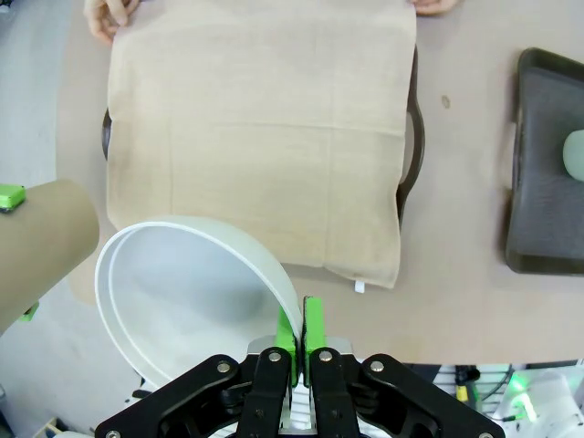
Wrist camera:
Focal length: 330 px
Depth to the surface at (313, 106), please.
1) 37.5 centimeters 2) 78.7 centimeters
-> 1)
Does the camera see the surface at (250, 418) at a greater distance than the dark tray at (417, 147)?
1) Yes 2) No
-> 2)
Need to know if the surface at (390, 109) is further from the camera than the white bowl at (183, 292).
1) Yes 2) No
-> 1)
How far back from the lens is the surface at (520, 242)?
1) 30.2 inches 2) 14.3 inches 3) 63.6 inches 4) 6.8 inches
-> 2)
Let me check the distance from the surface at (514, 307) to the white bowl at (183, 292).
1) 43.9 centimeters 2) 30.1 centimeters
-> 1)
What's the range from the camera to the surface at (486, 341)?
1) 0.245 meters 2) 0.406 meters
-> 2)
